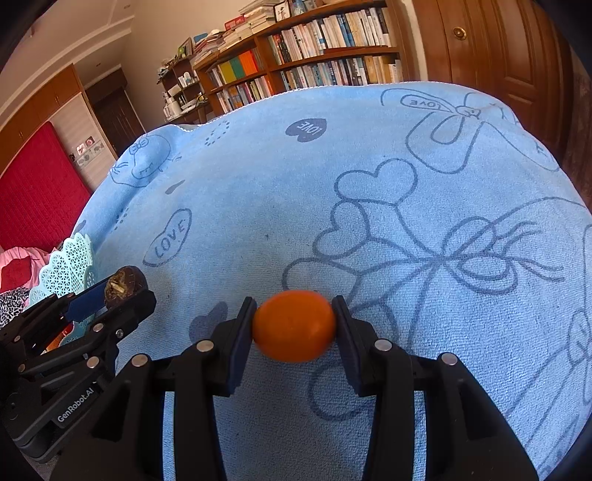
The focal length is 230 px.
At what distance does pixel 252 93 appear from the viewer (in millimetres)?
1386

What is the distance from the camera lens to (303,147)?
0.260m

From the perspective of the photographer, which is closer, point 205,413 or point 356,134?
point 205,413

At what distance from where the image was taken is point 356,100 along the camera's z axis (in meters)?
0.322

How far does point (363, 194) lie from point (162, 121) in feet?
14.297

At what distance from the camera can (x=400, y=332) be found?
105 millimetres

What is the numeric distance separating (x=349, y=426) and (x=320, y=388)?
2.6 centimetres

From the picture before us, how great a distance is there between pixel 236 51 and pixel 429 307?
5.881 feet

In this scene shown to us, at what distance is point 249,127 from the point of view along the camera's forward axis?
1.185 feet

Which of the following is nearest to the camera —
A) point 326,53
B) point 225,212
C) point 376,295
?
point 376,295

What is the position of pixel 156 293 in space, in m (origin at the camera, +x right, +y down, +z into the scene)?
(-0.126, 0.045, 0.179)

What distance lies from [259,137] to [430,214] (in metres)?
0.275

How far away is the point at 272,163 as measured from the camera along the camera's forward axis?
253mm

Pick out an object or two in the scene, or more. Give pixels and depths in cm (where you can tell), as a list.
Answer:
- red padded wall panel (33, 199)
- blue towel (370, 207): 16.6 cm
- small orange (293, 326): 9.5 cm

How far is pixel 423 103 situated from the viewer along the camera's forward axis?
0.266 m

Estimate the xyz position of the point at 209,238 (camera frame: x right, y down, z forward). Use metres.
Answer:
(-0.079, -0.005, 0.204)

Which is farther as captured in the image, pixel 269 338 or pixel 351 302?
pixel 351 302

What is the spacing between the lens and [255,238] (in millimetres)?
185
